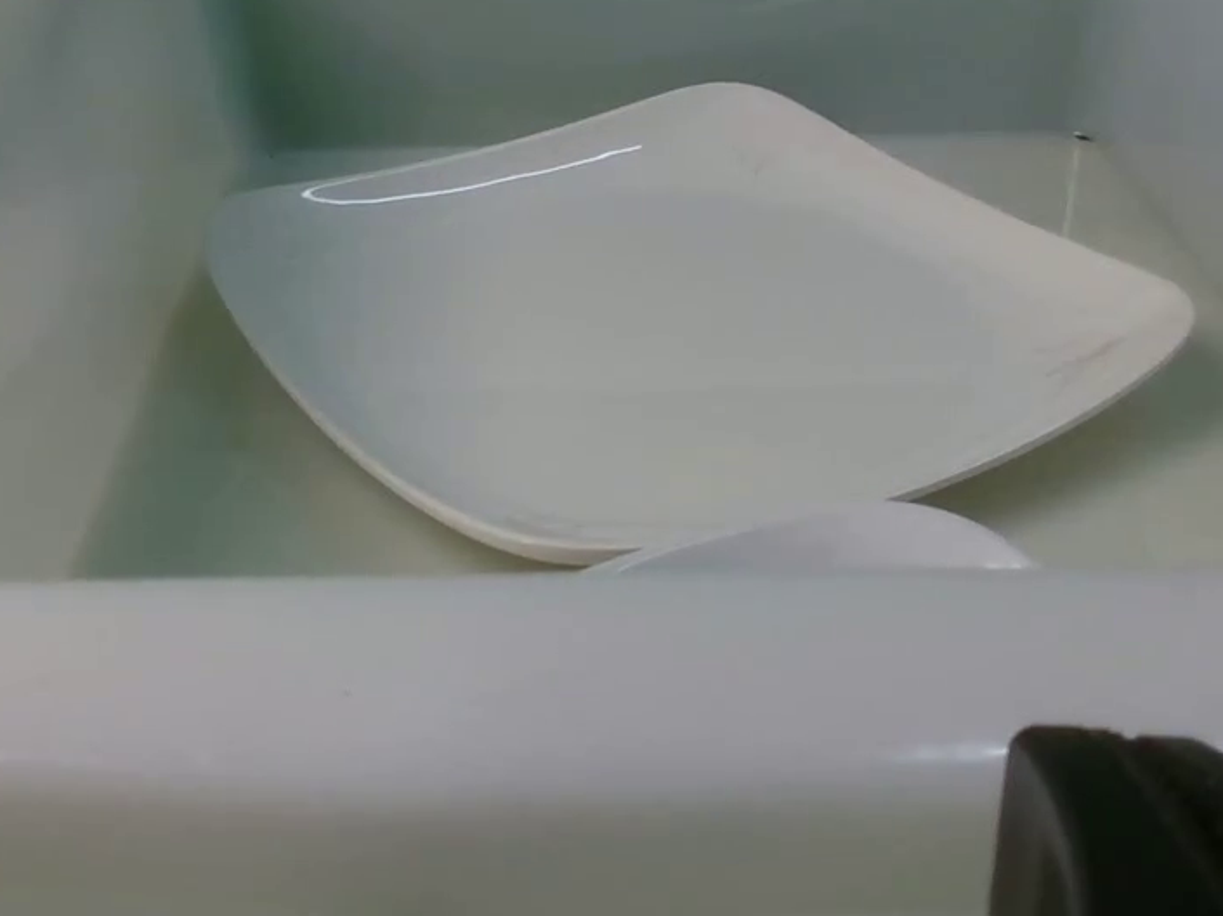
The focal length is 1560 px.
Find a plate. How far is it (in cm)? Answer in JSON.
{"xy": [689, 318], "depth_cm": 49.0}
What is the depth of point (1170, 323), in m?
0.44
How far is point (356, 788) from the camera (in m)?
0.14
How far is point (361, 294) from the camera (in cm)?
50.8
